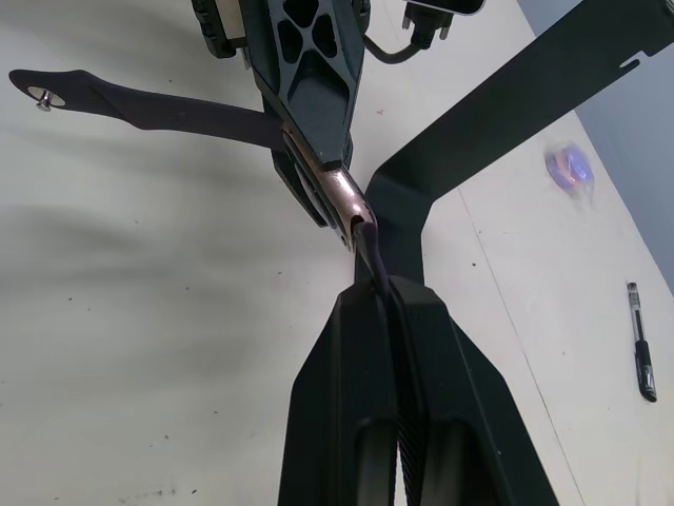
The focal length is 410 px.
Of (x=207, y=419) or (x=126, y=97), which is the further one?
(x=207, y=419)

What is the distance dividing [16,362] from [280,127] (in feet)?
0.384

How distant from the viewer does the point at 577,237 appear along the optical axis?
0.451 meters

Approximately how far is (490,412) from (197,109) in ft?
0.316

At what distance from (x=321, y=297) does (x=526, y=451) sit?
164 mm

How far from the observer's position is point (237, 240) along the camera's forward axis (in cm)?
20.2

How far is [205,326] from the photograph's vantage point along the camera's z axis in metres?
0.175

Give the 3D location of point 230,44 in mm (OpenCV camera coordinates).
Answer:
(-34, -62, 127)

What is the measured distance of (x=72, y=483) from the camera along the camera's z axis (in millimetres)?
129

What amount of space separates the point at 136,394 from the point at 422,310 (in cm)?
12.4

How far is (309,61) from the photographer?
0.336ft

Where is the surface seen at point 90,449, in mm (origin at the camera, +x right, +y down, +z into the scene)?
(-83, 67, 135)

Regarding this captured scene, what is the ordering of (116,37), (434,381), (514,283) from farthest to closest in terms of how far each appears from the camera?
(514,283) > (116,37) > (434,381)

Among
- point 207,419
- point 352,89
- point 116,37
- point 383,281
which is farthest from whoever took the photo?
point 116,37

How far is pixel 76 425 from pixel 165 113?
107mm

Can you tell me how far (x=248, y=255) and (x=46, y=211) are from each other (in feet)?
0.273

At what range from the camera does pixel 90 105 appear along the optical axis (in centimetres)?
11.4

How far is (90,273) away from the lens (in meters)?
0.158

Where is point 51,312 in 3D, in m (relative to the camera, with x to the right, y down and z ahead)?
(-0.102, 0.023, 0.145)

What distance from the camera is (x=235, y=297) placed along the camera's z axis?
18.9 centimetres

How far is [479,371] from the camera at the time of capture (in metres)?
0.067

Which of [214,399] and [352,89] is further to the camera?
[214,399]
